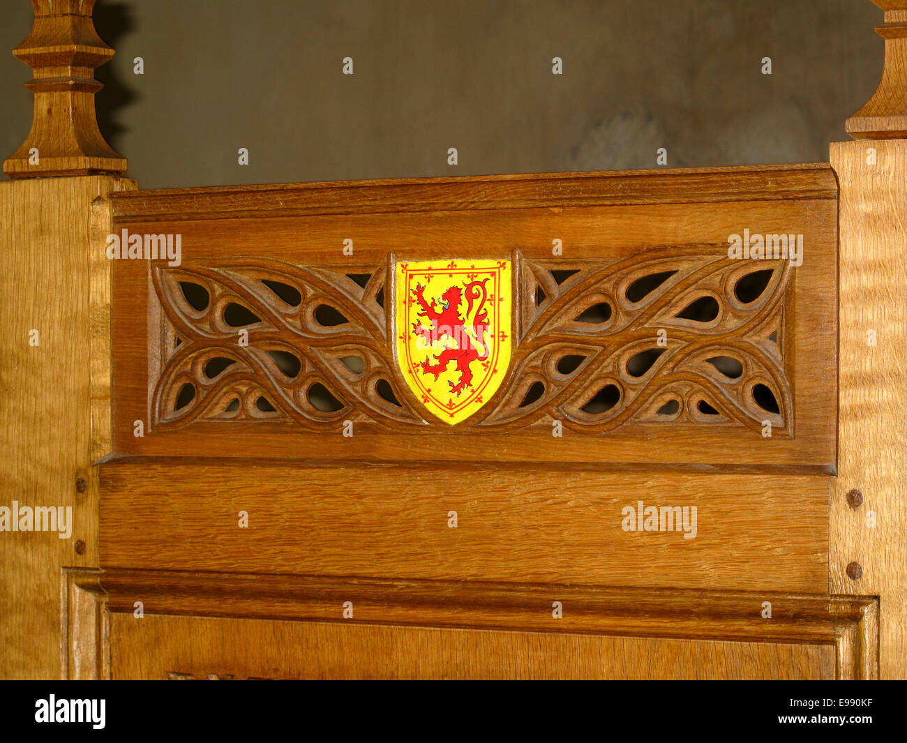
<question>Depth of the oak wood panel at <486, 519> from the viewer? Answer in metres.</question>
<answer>1.216 metres</answer>
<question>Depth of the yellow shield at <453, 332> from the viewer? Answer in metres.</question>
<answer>1.225 metres</answer>
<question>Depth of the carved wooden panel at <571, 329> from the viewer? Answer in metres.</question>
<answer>1.211 metres</answer>
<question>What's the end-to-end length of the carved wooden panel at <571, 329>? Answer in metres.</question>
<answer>0.550 metres</answer>
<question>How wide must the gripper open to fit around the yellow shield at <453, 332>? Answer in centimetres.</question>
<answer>8.8 centimetres</answer>
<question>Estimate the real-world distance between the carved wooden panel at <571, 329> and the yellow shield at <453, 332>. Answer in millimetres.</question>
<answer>91 millimetres</answer>
